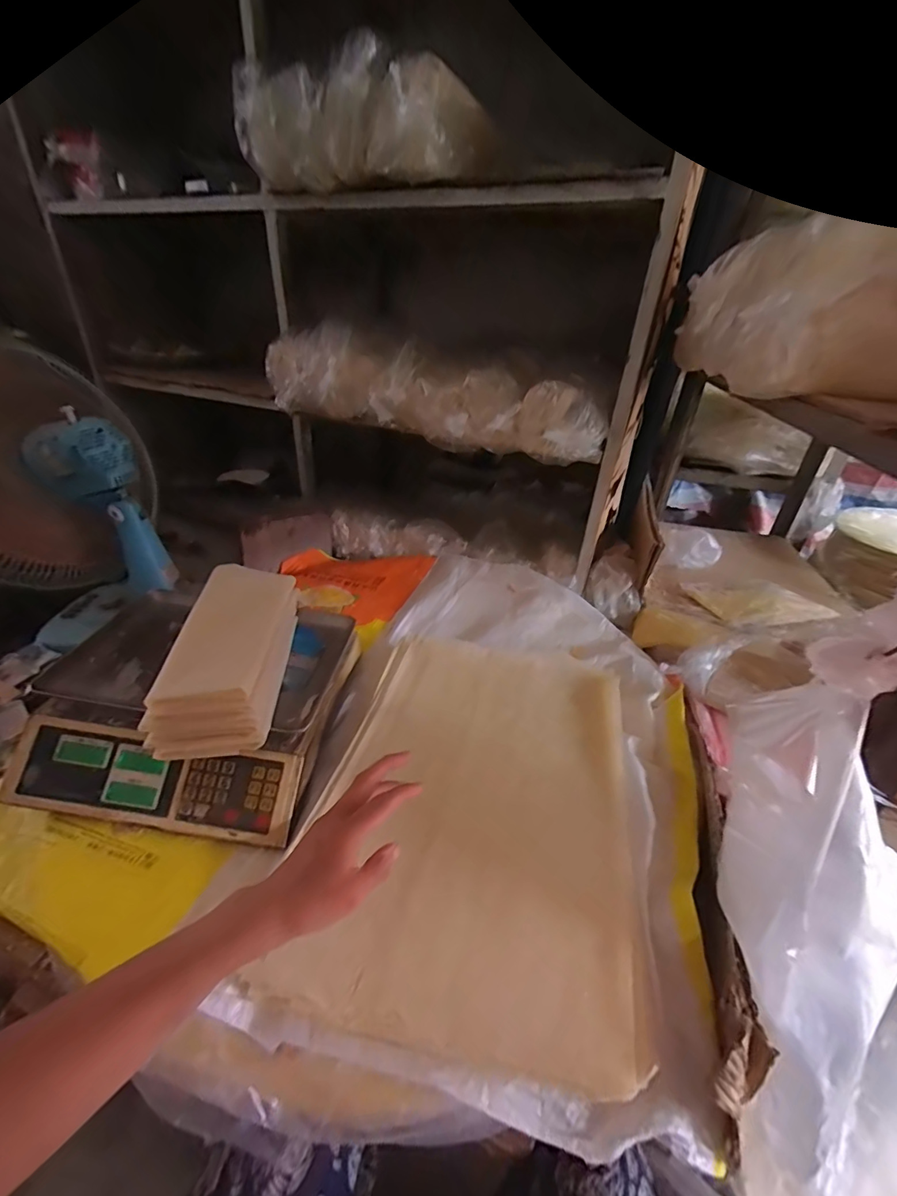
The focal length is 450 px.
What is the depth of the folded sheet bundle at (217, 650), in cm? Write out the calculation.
Opposite edges: (243, 567), (192, 760)
Physical span ≈ 24.6 cm
Apparent span = √((243 − 192)² + (760 − 567)²) = 200 px
Depth = focal length × physical span ÷ apparent span = 450 × 24.6 ÷ 200 = 55.4 cm
